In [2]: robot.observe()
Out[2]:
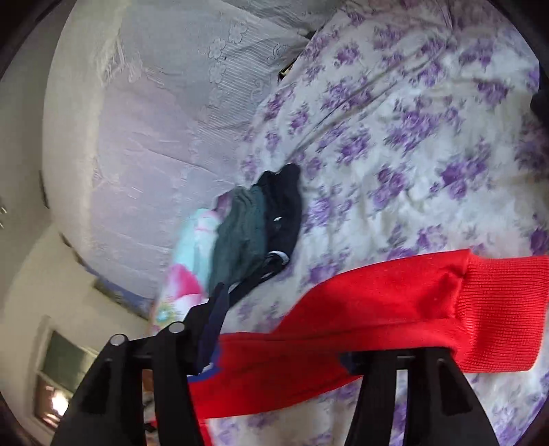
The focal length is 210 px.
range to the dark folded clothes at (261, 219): 29cm
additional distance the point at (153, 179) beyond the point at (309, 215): 35cm
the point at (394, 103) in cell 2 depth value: 17cm
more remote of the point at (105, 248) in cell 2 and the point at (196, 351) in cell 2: the point at (105, 248) in cell 2
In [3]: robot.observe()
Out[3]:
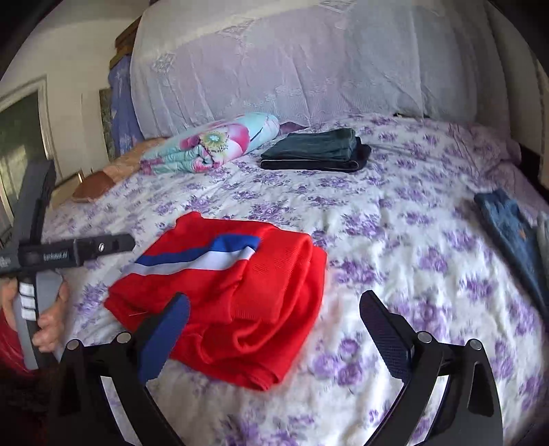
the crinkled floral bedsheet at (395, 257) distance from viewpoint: 22cm
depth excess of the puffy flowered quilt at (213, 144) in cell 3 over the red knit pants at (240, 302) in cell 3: 39cm
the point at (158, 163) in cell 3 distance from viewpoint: 66cm
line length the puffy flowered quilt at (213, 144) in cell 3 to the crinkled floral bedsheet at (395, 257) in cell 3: 53cm
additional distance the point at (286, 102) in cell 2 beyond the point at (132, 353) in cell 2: 27cm
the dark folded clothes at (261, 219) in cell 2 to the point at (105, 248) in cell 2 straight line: 101cm
